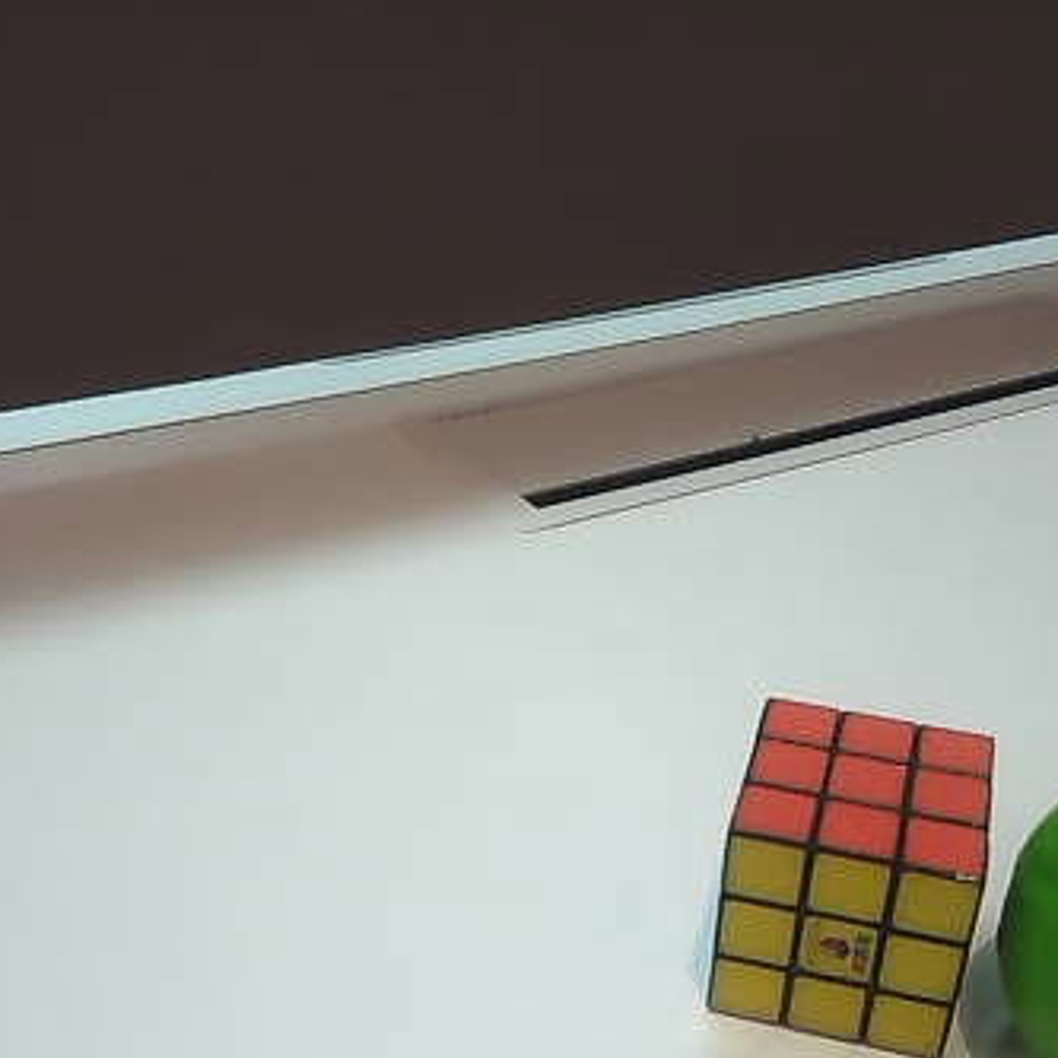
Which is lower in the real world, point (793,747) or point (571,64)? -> Point (793,747)
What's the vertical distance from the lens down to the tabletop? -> About 10.1 in
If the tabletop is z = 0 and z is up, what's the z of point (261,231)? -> About 3.1 in
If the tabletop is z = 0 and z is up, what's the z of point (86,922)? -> About 0.0 in
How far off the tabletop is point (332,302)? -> About 1.8 in
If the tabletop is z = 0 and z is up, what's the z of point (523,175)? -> About 3.5 in
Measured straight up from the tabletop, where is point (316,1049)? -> About 0.0 in
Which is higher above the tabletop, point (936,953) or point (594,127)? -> Point (594,127)
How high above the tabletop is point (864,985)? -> About 0.8 in
